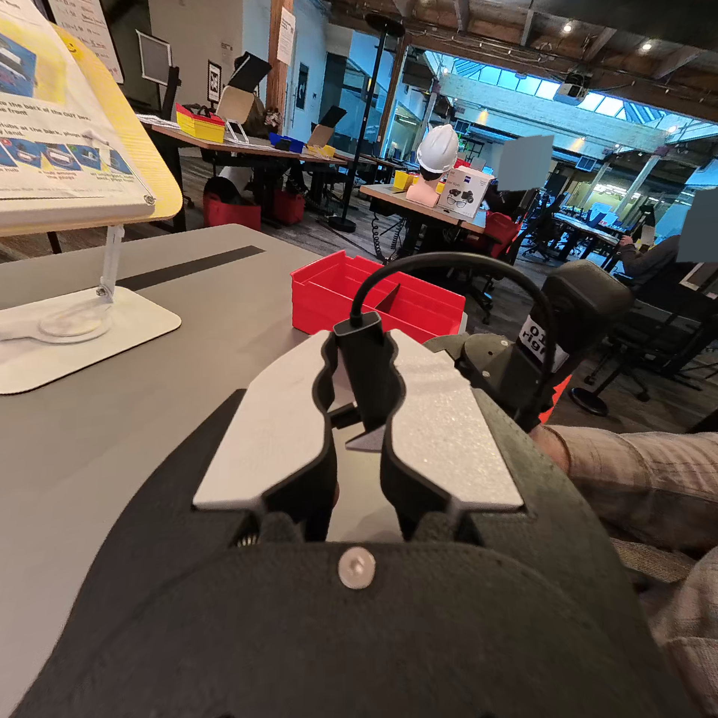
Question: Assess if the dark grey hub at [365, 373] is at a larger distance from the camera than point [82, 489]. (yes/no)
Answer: no

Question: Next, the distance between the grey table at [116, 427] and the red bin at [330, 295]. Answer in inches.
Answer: roughly 12.5 in

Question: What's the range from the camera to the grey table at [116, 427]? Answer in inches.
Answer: roughly 12.6 in

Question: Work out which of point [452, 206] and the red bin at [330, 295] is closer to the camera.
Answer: the red bin at [330, 295]

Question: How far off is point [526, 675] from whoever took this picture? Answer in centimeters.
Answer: roughly 3.9 cm

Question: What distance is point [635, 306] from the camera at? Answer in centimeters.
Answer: roughly 192.9 cm

